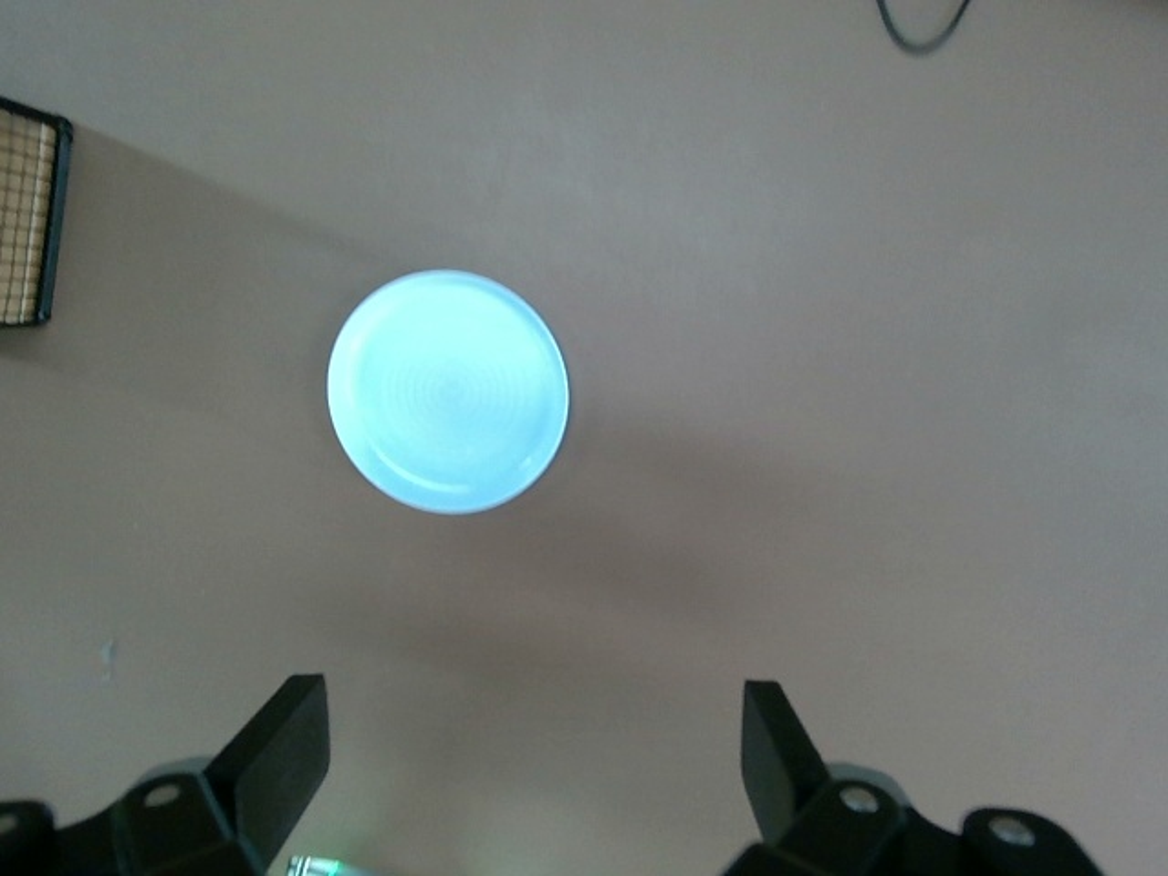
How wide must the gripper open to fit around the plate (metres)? ~0.189 m
